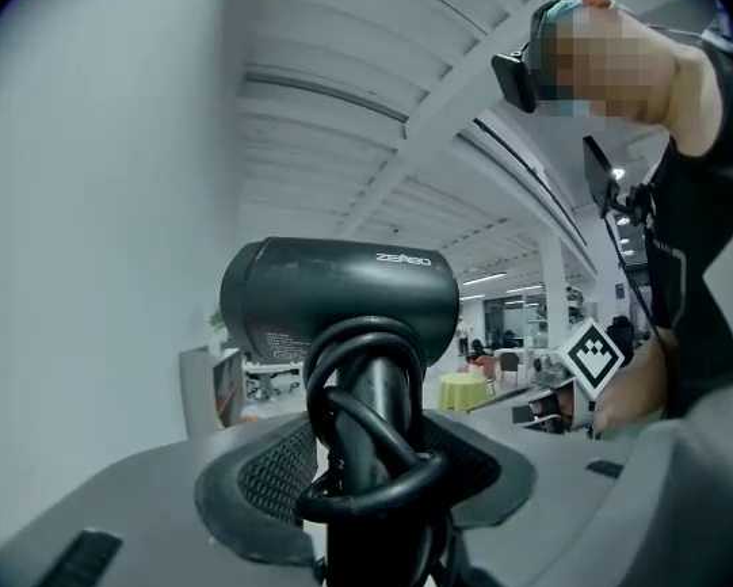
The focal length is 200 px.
In this image, the depth of the point at (354, 191) is roughly 7ft.
Of the point at (243, 166) and the point at (400, 403), the one with the larger depth is the point at (243, 166).
A string stretched from the point at (400, 403) to the point at (514, 315) would measure 19ft.
The point at (514, 315) sits 15ft from the camera.
The distance from the camera to the point at (263, 376) is 11ft.
